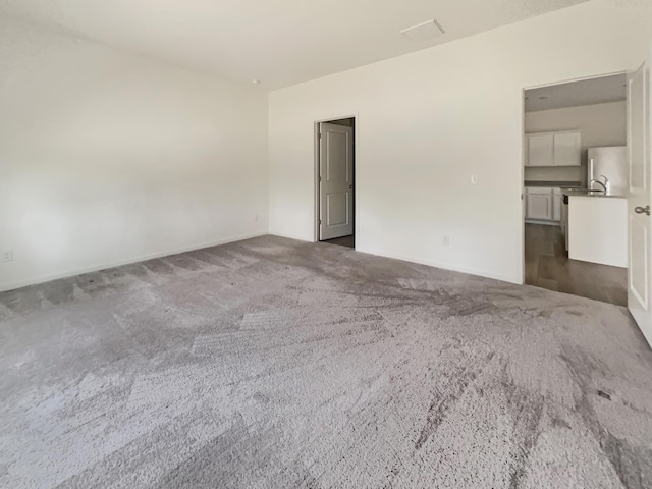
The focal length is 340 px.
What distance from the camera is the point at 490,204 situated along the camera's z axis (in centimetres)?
385

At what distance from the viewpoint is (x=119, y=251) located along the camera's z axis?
456 centimetres

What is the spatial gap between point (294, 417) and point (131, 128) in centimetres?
439

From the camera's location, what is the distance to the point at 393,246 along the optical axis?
482cm

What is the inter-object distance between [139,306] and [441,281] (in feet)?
10.1

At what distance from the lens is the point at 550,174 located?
8172 mm

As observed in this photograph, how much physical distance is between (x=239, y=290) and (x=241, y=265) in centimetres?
102

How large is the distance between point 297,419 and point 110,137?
4289mm

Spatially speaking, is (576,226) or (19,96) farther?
(576,226)

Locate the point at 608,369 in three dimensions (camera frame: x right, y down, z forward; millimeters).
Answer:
(1704, 752, 2061)

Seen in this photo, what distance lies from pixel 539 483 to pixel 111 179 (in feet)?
16.4

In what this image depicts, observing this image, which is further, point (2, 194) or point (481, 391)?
point (2, 194)

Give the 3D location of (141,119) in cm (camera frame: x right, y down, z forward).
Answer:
(-247, -167, 457)

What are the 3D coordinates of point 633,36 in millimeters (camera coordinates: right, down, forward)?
(2594, -1760, 2887)

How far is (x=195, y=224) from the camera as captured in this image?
540cm

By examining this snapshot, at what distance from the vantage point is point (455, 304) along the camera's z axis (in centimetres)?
312

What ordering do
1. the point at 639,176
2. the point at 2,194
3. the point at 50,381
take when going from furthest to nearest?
the point at 2,194
the point at 639,176
the point at 50,381

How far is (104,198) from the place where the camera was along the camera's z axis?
433 centimetres

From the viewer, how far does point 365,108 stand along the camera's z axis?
192 inches

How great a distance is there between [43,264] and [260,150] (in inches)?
146

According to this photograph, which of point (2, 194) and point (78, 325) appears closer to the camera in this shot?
point (78, 325)

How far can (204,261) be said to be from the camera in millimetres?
4738

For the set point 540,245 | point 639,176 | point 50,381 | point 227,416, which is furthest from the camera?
point 540,245
